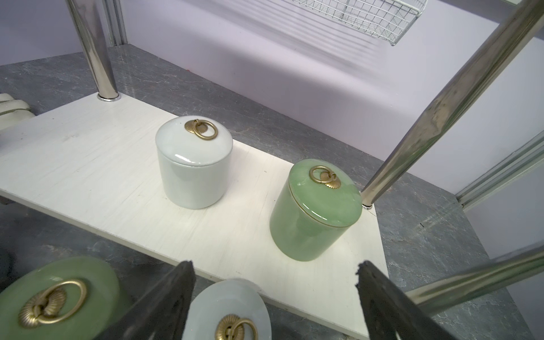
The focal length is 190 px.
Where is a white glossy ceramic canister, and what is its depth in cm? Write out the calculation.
Position in the image: (193, 155)
Opposite edges: (159, 167), (230, 156)
Size in the image = sqrt((230 - 159)^2 + (167 - 156)^2) = 72 px
Real size: about 7.0 cm
Depth = focal length * real size / size in the image = 190 * 7.0 / 72 = 18.5 cm
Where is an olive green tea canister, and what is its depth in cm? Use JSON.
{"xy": [318, 207], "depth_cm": 17.3}
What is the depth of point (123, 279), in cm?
21.9
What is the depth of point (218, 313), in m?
0.153
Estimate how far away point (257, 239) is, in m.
0.229
